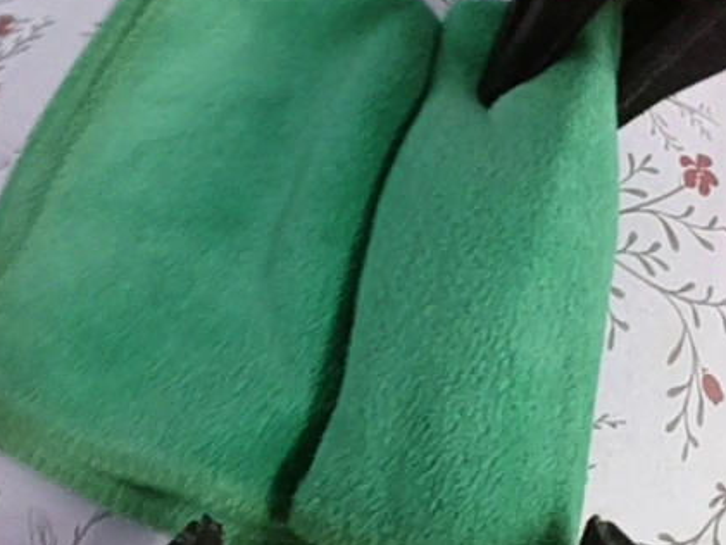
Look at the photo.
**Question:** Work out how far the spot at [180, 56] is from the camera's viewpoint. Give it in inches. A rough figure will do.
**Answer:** 6 in

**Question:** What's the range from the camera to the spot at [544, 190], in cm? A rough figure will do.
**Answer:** 11 cm

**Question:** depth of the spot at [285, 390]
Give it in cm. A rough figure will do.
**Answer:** 12 cm

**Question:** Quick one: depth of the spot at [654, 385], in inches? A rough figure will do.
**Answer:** 6 in

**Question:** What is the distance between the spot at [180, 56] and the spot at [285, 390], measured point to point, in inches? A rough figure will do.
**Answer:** 4 in

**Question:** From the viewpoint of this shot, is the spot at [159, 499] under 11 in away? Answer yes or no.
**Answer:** yes

